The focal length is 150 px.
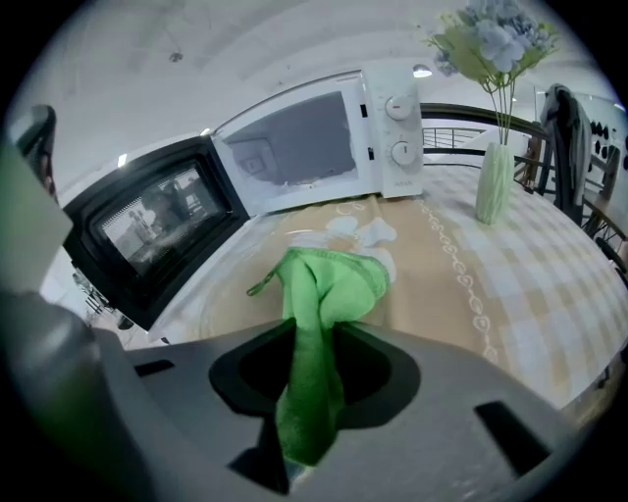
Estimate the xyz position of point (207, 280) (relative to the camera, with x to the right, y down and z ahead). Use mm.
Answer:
(-197, 62, 232)

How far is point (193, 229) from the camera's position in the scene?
0.26 meters

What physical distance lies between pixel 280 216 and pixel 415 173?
320 mm

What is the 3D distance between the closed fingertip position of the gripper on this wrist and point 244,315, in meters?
0.10

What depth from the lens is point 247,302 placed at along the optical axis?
17.2 centimetres

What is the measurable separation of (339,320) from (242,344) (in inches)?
2.59

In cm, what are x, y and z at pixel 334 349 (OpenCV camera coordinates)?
(1.4, 7.6, 9.6)

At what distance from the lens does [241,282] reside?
0.20m

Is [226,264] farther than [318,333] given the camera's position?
Yes

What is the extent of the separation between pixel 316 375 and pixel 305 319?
0.04 meters

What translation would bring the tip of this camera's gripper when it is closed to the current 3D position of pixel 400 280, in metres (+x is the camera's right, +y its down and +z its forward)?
(0.099, -0.017, 0.037)

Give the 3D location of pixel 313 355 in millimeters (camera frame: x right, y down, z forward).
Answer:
(-1, 75, 89)

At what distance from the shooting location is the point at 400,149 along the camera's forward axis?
20.2cm

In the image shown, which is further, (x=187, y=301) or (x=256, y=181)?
(x=256, y=181)

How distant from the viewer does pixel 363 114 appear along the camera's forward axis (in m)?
0.20

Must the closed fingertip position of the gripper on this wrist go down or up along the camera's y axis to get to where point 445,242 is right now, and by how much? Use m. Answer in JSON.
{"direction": "up", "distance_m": 0.059}

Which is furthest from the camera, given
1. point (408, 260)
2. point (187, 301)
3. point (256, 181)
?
point (256, 181)

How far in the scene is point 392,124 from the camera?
0.596ft

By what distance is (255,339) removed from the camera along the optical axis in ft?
0.22

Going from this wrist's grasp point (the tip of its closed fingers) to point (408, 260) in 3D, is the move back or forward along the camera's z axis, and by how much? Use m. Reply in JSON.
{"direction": "forward", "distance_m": 0.054}

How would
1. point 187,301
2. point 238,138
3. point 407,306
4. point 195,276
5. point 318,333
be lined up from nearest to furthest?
point 318,333 < point 407,306 < point 187,301 < point 195,276 < point 238,138

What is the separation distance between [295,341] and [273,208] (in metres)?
0.34

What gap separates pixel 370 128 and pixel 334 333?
31.4 cm

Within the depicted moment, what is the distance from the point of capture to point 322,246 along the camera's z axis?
223 mm

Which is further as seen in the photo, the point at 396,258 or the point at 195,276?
the point at 195,276

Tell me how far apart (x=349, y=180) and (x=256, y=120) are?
23.3 centimetres

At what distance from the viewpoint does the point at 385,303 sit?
5.14 inches
